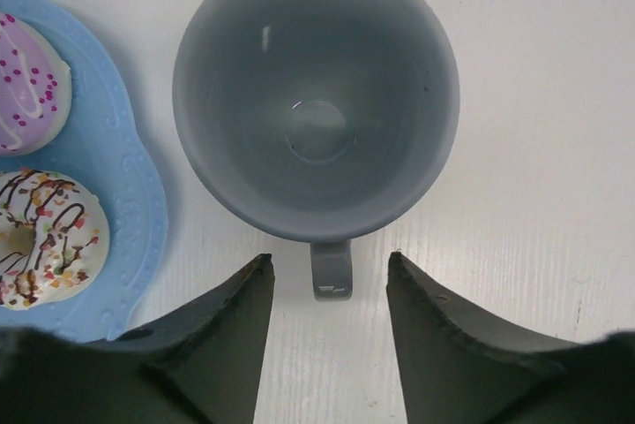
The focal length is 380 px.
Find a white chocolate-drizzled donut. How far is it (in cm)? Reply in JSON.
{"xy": [25, 238], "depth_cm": 18.5}
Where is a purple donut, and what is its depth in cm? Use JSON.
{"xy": [3, 79], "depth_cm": 17.3}
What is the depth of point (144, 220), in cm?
20.5
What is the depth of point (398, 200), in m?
0.118
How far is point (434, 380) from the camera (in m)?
0.081
